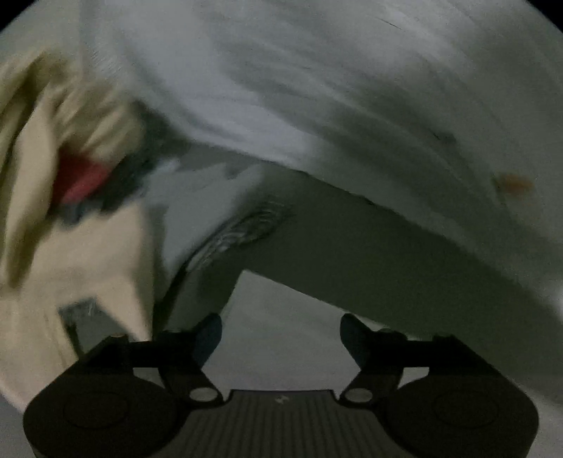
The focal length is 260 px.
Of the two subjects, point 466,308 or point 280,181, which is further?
point 280,181

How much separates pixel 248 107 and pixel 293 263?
9.35 inches

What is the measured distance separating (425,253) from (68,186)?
1.316ft

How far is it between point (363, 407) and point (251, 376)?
13.3 cm

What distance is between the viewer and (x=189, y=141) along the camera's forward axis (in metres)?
0.386

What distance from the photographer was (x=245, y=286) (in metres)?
0.224

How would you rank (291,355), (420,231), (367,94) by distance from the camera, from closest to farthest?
(291,355), (367,94), (420,231)

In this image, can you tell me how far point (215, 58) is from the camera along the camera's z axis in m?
0.293

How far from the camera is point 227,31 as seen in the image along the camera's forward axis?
258mm

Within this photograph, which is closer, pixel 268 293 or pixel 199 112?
pixel 268 293

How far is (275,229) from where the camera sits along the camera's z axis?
0.921 ft

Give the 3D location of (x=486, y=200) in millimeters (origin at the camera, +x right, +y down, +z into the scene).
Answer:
(254, -60, 250)

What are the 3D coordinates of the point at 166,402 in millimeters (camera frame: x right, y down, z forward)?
(-28, 38, 52)

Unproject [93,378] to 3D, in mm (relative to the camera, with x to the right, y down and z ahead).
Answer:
(-54, 37, 54)

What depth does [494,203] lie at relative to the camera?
24.5 cm

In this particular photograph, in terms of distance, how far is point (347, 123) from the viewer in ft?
0.939

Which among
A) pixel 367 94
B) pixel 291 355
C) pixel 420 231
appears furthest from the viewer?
pixel 420 231

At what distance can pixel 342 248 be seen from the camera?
280 mm

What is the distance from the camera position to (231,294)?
0.215 m

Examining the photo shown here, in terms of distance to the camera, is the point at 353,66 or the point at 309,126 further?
the point at 309,126

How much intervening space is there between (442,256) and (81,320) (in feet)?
1.344

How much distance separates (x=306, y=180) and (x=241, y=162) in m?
0.097

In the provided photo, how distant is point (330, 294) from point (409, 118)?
21.1cm
